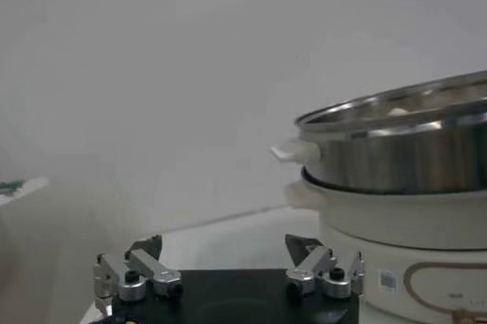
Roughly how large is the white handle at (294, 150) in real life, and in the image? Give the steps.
Real size ≈ 5.8 cm
Opposite edges: (272, 150), (320, 150)
Size in pixels = 320 − 272 = 48 px
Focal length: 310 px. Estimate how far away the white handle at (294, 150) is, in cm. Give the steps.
Depth = focal length × real size ÷ size in pixels = 310 × 5.8 ÷ 48 = 37.5 cm
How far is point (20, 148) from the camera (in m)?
0.749
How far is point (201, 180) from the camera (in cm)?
73.7
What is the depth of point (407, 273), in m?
0.295
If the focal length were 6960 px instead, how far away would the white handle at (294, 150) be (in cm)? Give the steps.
Depth = focal length × real size ÷ size in pixels = 6960 × 5.8 ÷ 48 = 841.0 cm
